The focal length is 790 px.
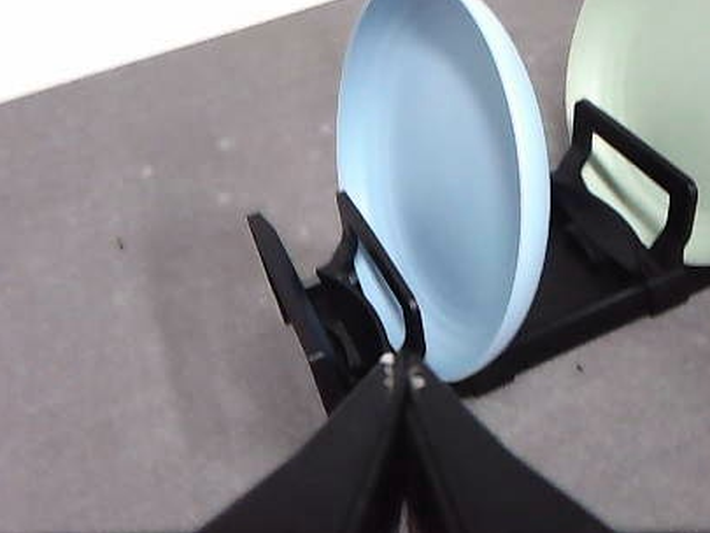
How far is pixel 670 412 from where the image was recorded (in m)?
0.38

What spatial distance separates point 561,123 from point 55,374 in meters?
0.38

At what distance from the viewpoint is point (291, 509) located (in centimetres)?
8.5

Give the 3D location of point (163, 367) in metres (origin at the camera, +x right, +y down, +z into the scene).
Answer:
(-0.110, 0.058, 0.471)

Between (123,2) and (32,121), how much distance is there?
136mm

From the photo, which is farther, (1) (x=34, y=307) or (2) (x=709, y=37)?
(1) (x=34, y=307)

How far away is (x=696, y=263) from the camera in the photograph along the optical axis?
41.2 cm

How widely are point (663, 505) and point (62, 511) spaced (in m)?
0.29

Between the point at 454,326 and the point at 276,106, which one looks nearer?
the point at 454,326

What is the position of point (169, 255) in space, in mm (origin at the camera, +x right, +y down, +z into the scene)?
(-125, -8, 545)

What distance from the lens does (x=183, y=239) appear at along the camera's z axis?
1.822ft

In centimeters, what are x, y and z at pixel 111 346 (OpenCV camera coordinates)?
(-14.6, 4.7, 49.3)

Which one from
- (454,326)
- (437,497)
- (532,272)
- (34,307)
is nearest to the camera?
(437,497)

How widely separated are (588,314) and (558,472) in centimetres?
8.5

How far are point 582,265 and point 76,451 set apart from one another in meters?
0.30

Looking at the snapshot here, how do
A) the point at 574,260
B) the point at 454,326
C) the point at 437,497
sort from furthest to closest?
the point at 574,260, the point at 454,326, the point at 437,497

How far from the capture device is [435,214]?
0.42 m

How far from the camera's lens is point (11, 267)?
56.6 centimetres

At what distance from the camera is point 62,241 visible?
0.58 metres

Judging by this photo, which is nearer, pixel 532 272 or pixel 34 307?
pixel 532 272

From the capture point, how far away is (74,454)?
43.8 cm

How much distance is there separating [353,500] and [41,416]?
0.42 m

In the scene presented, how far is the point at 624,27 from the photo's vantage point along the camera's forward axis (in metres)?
0.48
